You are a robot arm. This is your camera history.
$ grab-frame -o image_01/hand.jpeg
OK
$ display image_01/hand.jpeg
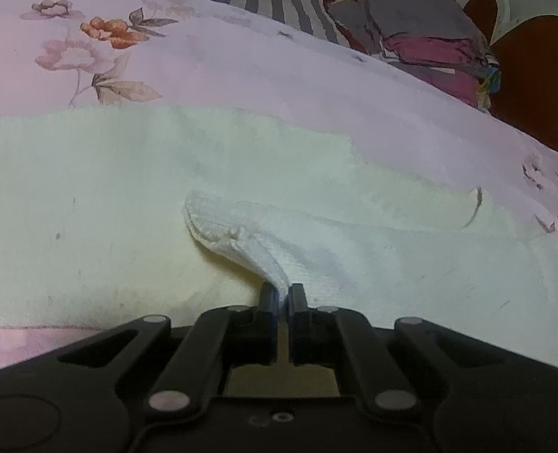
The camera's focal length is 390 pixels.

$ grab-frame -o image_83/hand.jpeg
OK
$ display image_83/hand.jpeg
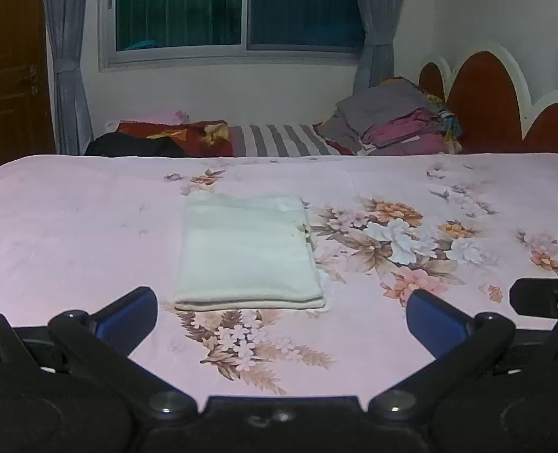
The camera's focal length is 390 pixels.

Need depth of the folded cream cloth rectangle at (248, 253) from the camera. 50 cm.
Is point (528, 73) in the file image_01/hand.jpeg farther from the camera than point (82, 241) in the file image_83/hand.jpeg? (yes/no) Yes.
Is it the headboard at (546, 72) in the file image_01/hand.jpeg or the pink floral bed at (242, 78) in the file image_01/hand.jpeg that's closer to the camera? The pink floral bed.
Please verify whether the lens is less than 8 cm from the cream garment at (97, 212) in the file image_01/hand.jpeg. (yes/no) No.
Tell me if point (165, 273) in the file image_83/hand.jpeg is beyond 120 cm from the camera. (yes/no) No.
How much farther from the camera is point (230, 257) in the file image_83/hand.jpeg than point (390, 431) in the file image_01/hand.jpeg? 44 cm.
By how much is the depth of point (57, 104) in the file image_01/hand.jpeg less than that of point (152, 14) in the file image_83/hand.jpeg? 173 cm.
